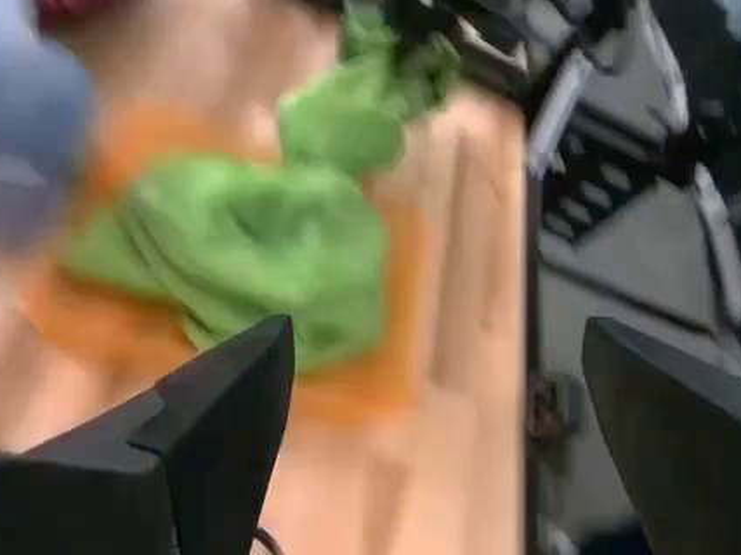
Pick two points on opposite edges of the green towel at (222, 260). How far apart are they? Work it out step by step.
Actual size ≈ 22.0 cm
Edge pixels: (71, 246), (382, 275)
Size in pixels = √((382 − 71)² + (275 − 246)²) = 312 px
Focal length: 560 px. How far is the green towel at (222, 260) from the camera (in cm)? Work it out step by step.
Depth = focal length × actual size / size in pixels = 560 × 22.0 / 312 = 39.5 cm
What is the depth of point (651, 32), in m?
3.328
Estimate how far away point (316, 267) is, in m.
0.387
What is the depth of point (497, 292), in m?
0.568
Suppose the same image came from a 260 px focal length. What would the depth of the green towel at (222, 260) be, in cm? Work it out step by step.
Depth = focal length × actual size / size in pixels = 260 × 22.0 / 312 = 18.3 cm
